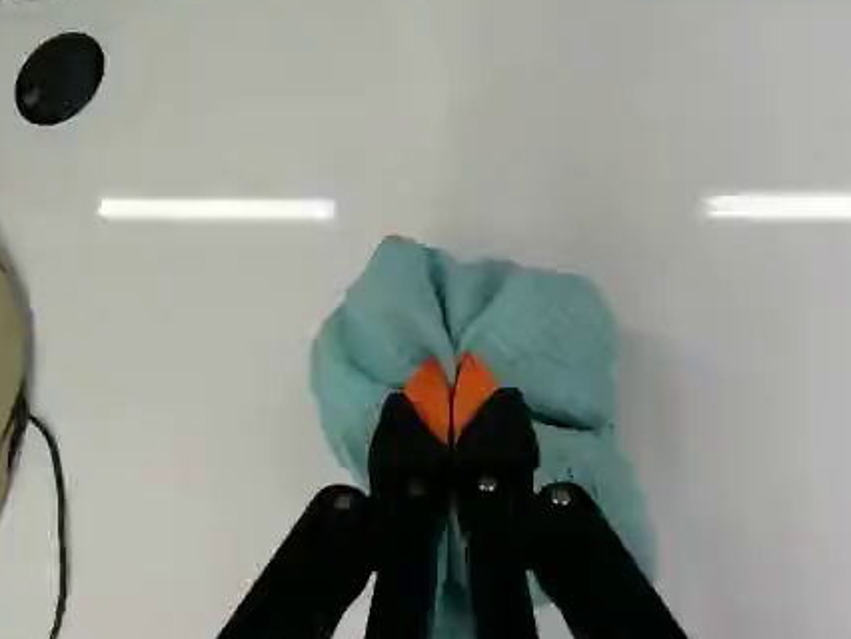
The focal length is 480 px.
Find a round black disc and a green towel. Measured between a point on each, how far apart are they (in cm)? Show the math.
Round black disc: at (58, 80), depth ~ 41.0 cm
Green towel: at (524, 340), depth ~ 17.7 cm
Gap across the image ~ 41.9 cm
Depth gap = 41.0 - 17.7 = 23.3 cm
Total distance = sqrt(gap across the image**2 + depth gap**2) = sqrt(41.9**2 + 23.3**2) = 47.9 cm
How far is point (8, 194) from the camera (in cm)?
39.4
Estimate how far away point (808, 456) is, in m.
0.264
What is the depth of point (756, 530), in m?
0.261
